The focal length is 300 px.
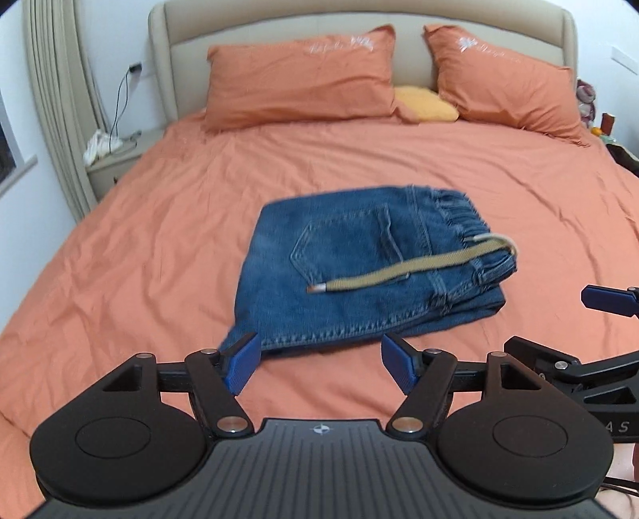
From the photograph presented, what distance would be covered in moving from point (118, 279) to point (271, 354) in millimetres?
300

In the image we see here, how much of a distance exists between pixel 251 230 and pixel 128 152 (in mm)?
1041

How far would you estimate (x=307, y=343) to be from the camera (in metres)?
0.293

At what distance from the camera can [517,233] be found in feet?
1.406

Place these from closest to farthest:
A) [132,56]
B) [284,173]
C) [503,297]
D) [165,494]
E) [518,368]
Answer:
[165,494]
[518,368]
[503,297]
[284,173]
[132,56]

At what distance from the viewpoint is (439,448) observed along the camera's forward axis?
2.12 inches

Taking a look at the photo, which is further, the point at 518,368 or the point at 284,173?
the point at 284,173

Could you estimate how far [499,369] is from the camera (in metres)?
0.085

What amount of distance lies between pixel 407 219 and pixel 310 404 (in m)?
0.251

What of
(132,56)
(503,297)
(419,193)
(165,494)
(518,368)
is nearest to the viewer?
(165,494)

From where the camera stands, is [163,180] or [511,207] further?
[163,180]

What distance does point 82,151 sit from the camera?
101.5 centimetres

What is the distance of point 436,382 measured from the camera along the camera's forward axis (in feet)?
0.265

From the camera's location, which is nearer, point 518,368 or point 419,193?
point 518,368

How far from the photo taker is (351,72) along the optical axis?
744 mm

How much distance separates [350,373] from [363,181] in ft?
1.259

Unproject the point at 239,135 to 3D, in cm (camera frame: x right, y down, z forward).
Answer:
(-23.8, -41.4, 79.3)

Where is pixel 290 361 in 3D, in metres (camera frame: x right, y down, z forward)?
(-0.032, 0.090, 0.313)

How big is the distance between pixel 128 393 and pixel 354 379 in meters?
0.255

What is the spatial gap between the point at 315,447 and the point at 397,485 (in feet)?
0.063

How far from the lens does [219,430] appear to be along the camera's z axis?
0.199 ft

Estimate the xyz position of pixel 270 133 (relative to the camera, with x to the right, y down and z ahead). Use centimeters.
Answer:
(-14.0, -39.8, 76.7)

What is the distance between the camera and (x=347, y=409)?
0.274 m
